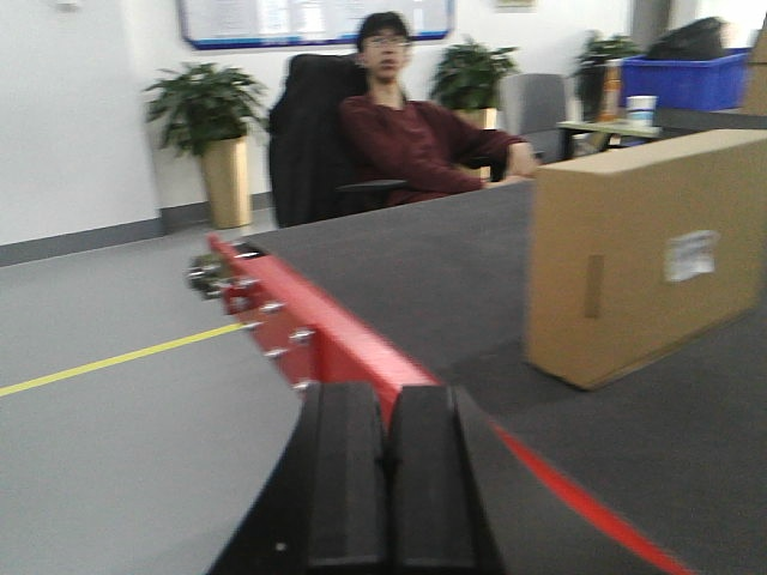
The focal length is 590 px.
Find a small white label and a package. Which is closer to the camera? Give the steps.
Small white label: pixel (693, 254), depth ~ 50.6 cm
Package: pixel (647, 252), depth ~ 45.9 cm
Comparison: 45.9 < 50.6
Answer: package
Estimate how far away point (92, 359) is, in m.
2.176
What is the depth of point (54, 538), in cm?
137.6
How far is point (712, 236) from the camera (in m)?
0.520
